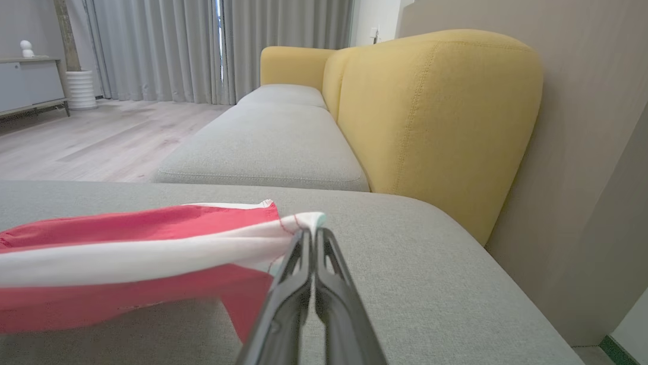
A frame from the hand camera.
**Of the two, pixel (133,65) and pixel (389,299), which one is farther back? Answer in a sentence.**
It's pixel (133,65).

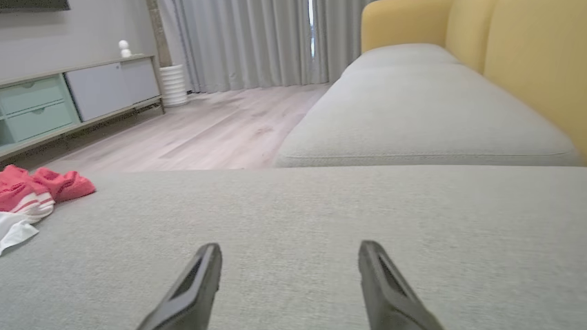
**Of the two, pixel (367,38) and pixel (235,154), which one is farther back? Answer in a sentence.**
It's pixel (367,38).

